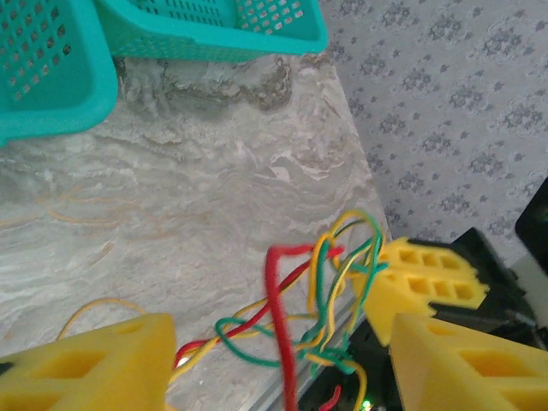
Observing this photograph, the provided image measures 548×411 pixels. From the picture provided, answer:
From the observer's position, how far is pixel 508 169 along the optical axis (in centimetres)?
53.8

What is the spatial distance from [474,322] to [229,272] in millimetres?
245

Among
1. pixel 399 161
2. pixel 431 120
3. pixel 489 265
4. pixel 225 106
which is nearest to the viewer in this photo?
pixel 489 265

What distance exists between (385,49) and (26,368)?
66.3 cm

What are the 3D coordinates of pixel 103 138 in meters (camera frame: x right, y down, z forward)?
(-0.150, -0.058, 0.286)

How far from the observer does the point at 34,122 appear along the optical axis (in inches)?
6.35

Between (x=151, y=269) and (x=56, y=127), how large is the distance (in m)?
0.159

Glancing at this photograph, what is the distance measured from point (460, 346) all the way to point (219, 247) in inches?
11.70

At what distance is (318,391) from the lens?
40.8cm

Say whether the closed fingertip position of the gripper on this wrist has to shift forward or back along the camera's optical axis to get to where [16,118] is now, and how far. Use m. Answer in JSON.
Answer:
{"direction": "forward", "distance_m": 0.063}

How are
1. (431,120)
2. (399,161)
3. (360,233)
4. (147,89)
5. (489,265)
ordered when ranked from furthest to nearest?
1. (399,161)
2. (431,120)
3. (360,233)
4. (147,89)
5. (489,265)

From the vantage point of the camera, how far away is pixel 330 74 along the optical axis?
56.8 cm

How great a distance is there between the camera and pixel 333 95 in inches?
22.15

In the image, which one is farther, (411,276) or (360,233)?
(360,233)

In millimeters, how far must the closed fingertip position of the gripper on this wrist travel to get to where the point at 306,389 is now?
360

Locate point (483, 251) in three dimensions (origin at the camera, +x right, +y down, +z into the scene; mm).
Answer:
(123, 27, 200)

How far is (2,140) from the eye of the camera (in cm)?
15.2

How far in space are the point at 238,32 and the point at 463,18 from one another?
1.408 feet

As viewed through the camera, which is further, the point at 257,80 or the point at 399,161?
the point at 399,161

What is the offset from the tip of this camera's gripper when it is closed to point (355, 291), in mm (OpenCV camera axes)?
(39, 9, 81)

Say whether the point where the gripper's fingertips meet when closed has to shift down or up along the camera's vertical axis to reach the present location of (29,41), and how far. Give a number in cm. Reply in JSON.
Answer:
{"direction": "up", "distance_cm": 14.0}

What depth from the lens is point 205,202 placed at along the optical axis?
0.348 metres

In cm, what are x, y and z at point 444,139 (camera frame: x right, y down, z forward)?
(29.1, -11.7, 58.2)

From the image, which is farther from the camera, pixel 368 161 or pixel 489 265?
pixel 368 161

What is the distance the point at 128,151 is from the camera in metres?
0.300

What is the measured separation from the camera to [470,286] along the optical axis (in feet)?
0.557

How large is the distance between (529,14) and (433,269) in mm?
497
